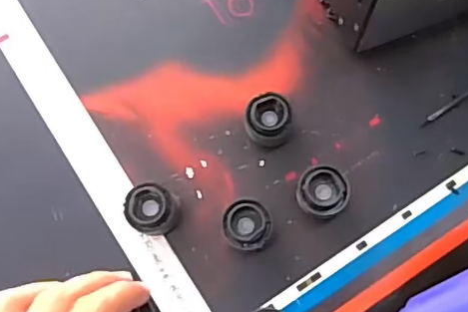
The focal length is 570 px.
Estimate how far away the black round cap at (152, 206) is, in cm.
33.0
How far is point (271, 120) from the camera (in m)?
0.329
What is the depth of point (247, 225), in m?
0.316
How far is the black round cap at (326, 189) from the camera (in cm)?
33.2
